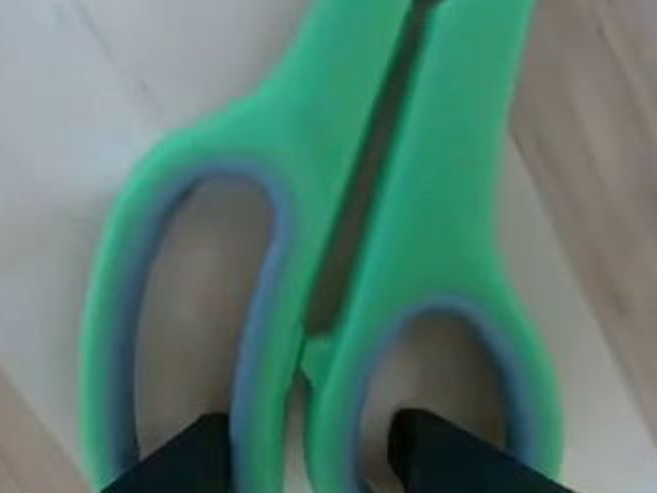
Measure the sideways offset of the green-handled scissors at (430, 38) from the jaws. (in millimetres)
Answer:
right 9 mm
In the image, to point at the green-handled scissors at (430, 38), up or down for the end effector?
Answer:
up
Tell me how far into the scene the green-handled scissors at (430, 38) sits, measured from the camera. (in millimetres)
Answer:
about 73 mm
